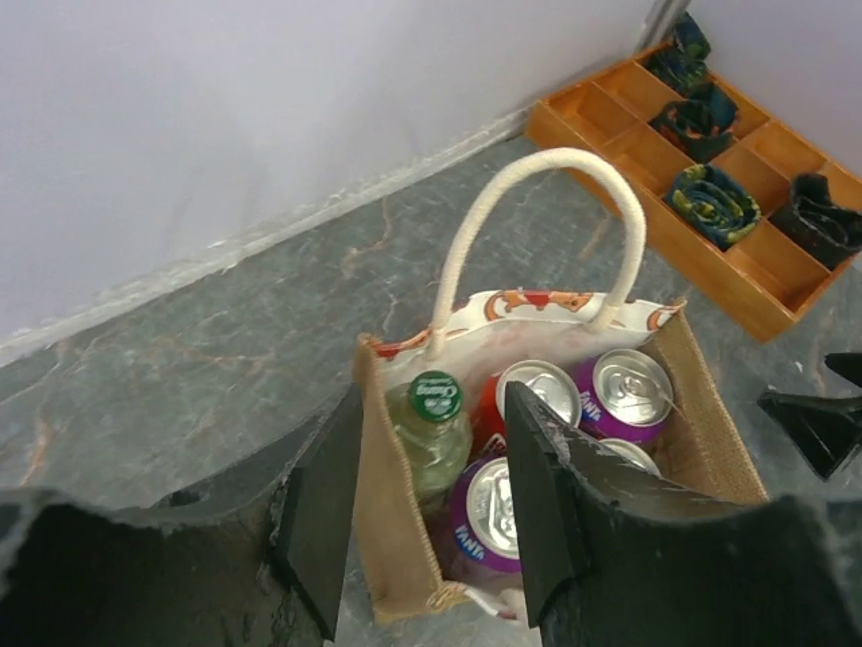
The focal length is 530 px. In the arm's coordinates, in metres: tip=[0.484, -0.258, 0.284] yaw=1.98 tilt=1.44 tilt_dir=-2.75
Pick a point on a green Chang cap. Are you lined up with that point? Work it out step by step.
Green Chang cap: pixel (435, 391)
Where the gripper would land if lowered straight down: (398, 497)
Gap right in the picture ≈ 0.014 m
Gap up in the picture ≈ 0.043 m
Picture right, in the arm's axes = (cos(yaw), sin(yaw)) = (cos(1.98), sin(1.98)) = (-0.398, 0.917)
Picture up, in the arm's axes = (-sin(yaw), cos(yaw)) = (-0.917, -0.398)
Move = gap right · picture right + gap up · picture up = 0.014 · (-0.398, 0.917) + 0.043 · (-0.917, -0.398) = (-0.045, -0.004) m
New position = tip + move = (0.484, -0.258) + (-0.045, -0.004) = (0.439, -0.262) m
Length of the move = √((-0.045)² + (-0.004)²) = 0.045 m
Lined up (within 0.02 m)? 0.045 ≥ 0.02, so no
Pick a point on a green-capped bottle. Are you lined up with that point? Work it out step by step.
Green-capped bottle: pixel (428, 417)
Where the gripper would land if lowered straight down: (398, 497)
Gap right in the picture ≈ 0.011 m
Gap up in the picture ≈ 0.031 m
Picture right, in the arm's axes = (cos(yaw), sin(yaw)) = (cos(1.98), sin(1.98)) = (-0.398, 0.917)
Picture up, in the arm's axes = (-sin(yaw), cos(yaw)) = (-0.917, -0.398)
Move = gap right · picture right + gap up · picture up = 0.011 · (-0.398, 0.917) + 0.031 · (-0.917, -0.398) = (-0.033, -0.002) m
New position = tip + move = (0.484, -0.258) + (-0.033, -0.002) = (0.451, -0.260) m
Length of the move = √((-0.033)² + (-0.002)²) = 0.033 m
Lined up (within 0.02 m)? 0.033 ≥ 0.02, so no
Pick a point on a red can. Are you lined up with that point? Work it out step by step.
Red can: pixel (543, 378)
Where the gripper would land if lowered straight down: (398, 497)
Gap right in the picture ≈ 0.090 m
Gap up in the picture ≈ 0.083 m
Picture right, in the arm's axes = (cos(yaw), sin(yaw)) = (cos(1.98), sin(1.98)) = (-0.398, 0.917)
Picture up, in the arm's axes = (-sin(yaw), cos(yaw)) = (-0.917, -0.398)
Move = gap right · picture right + gap up · picture up = 0.090 · (-0.398, 0.917) + 0.083 · (-0.917, -0.398) = (-0.112, 0.049) m
New position = tip + move = (0.484, -0.258) + (-0.112, 0.049) = (0.372, -0.209) m
Length of the move = √((-0.112)² + 0.049²) = 0.122 m
Lined up (within 0.02 m)? 0.122 ≥ 0.02, so no
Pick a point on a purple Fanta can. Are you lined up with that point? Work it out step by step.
Purple Fanta can: pixel (626, 391)
Where the gripper would land if lowered straight down: (398, 497)
Gap right in the picture ≈ 0.146 m
Gap up in the picture ≈ 0.077 m
Picture right, in the arm's axes = (cos(yaw), sin(yaw)) = (cos(1.98), sin(1.98)) = (-0.398, 0.917)
Picture up, in the arm's axes = (-sin(yaw), cos(yaw)) = (-0.917, -0.398)
Move = gap right · picture right + gap up · picture up = 0.146 · (-0.398, 0.917) + 0.077 · (-0.917, -0.398) = (-0.129, 0.103) m
New position = tip + move = (0.484, -0.258) + (-0.129, 0.103) = (0.355, -0.155) m
Length of the move = √((-0.129)² + 0.103²) = 0.165 m
Lined up (within 0.02 m)? 0.165 ≥ 0.02, so no
